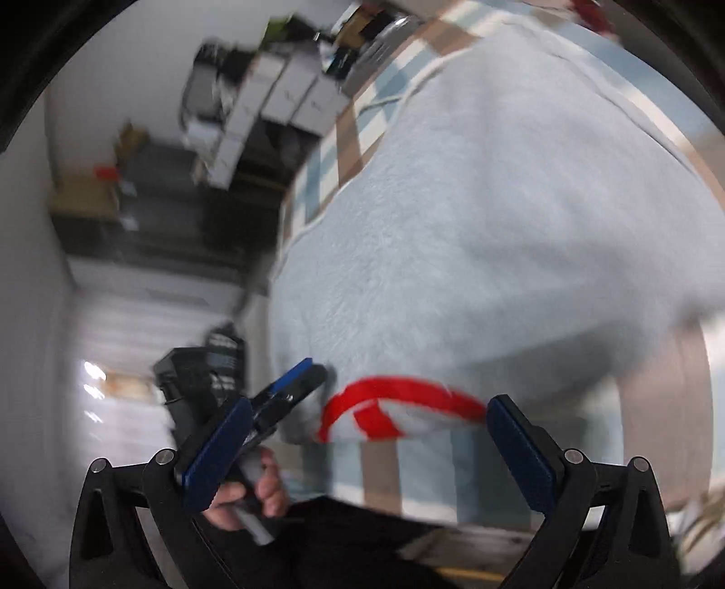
[request] What distance is there between pixel (257, 187) and pixel (449, 258)?
1: 3.65 metres
2: 1.13 metres
3: 6.56 metres
4: 2.03 metres
[reply] 4: 2.03 metres
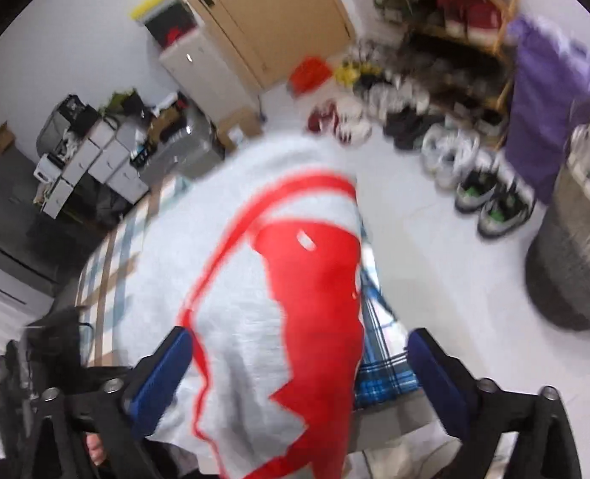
[request] What distance is there between pixel (309, 36) and pixel (80, 313)?
1: 1.51 metres
2: 3.27 metres
3: 4.81 metres
4: 2.22 metres
[reply] 4: 2.22 metres
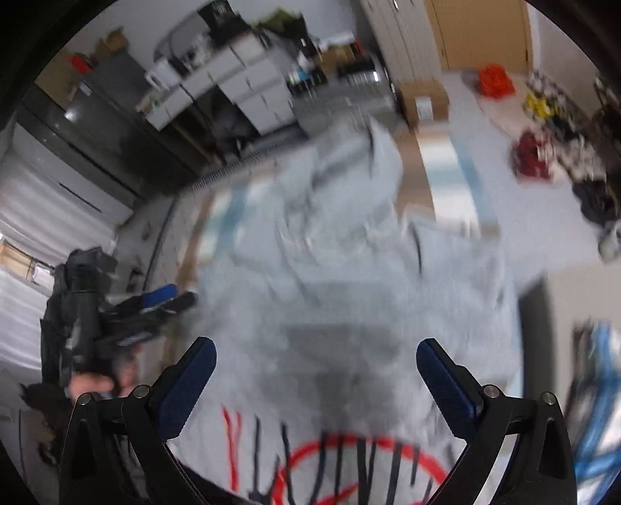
[request] What distance is there between pixel (392, 90) and pixel (380, 134)?
1: 0.86 metres
2: 1.42 metres
3: 0.52 metres
4: 2.34 metres
[reply] 1: 0.86 metres
